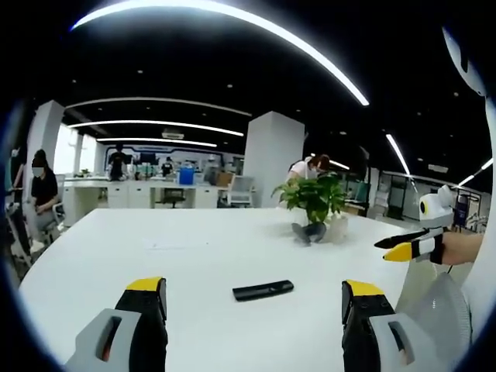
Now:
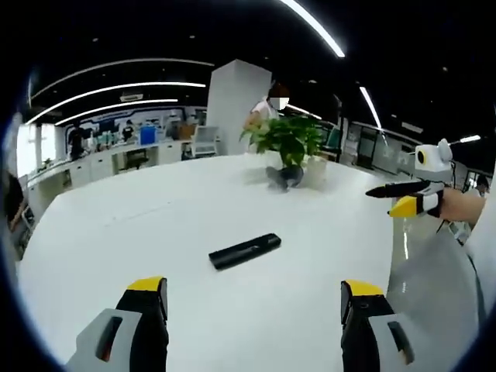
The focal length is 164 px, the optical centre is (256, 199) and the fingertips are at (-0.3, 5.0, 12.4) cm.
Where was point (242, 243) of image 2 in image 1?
[261, 285]
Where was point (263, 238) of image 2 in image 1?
[279, 283]
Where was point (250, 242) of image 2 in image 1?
[268, 285]
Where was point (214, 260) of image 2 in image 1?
[236, 293]
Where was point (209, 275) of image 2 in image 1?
[230, 305]
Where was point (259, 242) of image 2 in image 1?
[275, 286]
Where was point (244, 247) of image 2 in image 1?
[263, 288]
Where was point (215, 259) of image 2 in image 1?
[237, 293]
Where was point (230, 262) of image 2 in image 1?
[250, 297]
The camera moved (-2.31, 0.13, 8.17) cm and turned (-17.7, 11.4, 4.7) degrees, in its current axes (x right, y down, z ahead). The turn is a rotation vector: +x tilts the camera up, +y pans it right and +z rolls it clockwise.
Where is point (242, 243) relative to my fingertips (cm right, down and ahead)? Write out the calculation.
Same point in image 1: (261, 285)
Lens distortion: too large to triangulate
Estimated depth ~ 32.1 cm
Right of the camera ~ -2.9 cm
Down from the camera ~ 8.9 cm
Offset = (right, down, depth) - fingertips = (-2.9, 8.9, 32.1) - (-0.3, 5.0, 12.4) = (-2.6, 3.9, 19.7) cm
Is that point where the fingertips would close? no
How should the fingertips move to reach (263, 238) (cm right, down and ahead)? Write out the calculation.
Same point in image 1: (279, 283)
Lens distortion: too large to triangulate
Estimated depth ~ 34.2 cm
Right of the camera ~ 1.4 cm
Down from the camera ~ 8.3 cm
Offset = (right, down, depth) - fingertips = (1.4, 8.3, 34.2) - (-0.3, 5.0, 12.4) = (1.7, 3.3, 21.8) cm
Is that point where the fingertips would close? no
